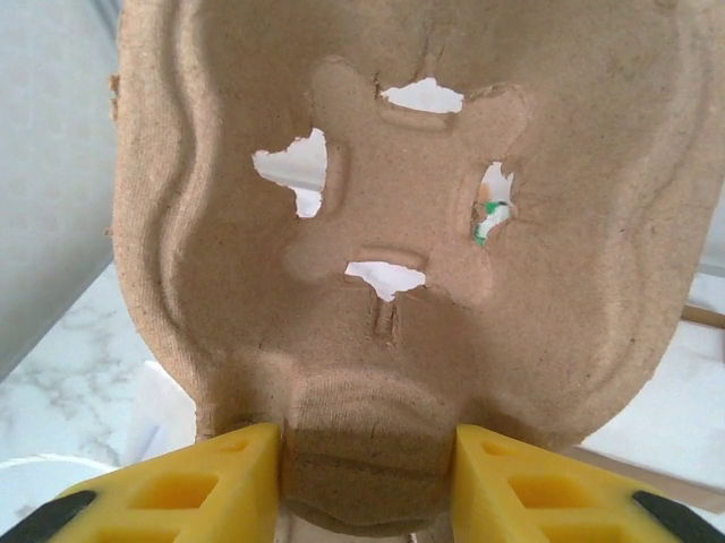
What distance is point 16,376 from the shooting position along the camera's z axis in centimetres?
62.2

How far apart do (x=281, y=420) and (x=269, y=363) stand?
0.012 metres

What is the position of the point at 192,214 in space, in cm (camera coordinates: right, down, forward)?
(-3.0, -1.1, 7.8)

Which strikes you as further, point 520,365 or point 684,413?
point 684,413

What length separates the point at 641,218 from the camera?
0.252 feet

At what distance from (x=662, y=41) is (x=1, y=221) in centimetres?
78.8

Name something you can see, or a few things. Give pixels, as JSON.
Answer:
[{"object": "brown pulp cup carrier", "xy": [397, 226]}]

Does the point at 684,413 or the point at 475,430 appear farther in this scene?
the point at 684,413

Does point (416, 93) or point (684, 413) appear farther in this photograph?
point (416, 93)

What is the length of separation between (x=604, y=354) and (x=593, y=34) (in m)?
0.056

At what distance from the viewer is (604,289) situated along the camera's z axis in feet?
0.269

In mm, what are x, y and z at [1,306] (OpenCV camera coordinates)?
(-533, 46, 654)

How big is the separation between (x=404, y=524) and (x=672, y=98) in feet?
0.294

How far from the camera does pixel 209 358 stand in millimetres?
86

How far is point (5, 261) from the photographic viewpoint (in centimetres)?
64.4

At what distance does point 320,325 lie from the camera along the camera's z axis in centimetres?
9.3

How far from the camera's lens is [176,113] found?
0.239 feet

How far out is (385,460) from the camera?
0.277 feet
